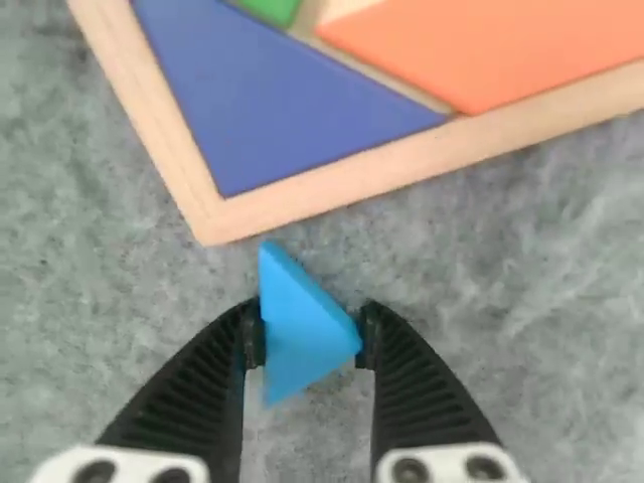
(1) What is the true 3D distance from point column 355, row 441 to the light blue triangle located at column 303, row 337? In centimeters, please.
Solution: Somewhere around 5.3 cm.
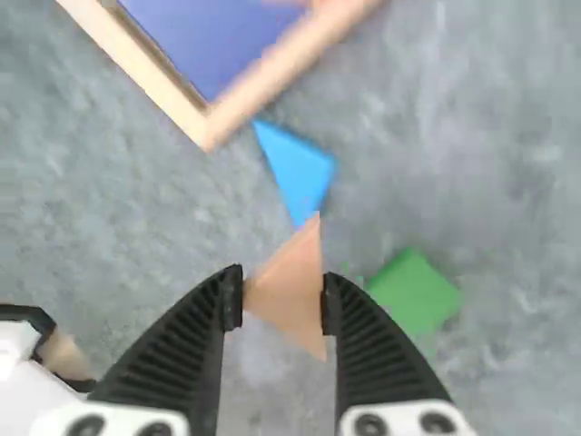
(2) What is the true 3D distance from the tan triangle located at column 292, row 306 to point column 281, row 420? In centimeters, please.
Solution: Somewhere around 13.2 cm.
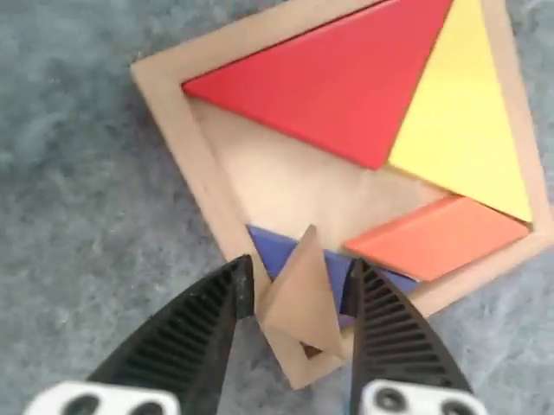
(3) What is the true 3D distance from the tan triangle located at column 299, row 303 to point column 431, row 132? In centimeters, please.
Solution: Somewhere around 7.4 cm.
